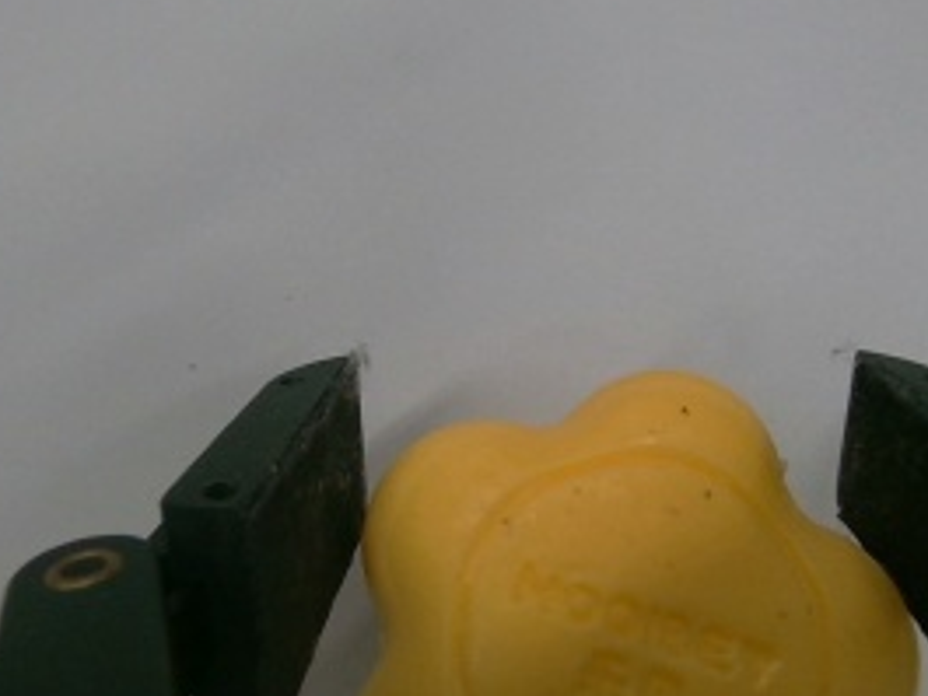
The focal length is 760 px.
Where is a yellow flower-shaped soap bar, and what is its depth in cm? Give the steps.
Position in the image: (649, 634)
Edge pixels: (369, 578), (884, 578)
Apparent span = 884 − 369 = 515 px
True span ≈ 5.2 cm
Depth = focal length × true span / apparent span = 760 × 5.2 / 515 = 7.7 cm
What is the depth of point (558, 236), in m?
0.136
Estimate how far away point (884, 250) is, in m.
0.141
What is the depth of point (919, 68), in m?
0.157
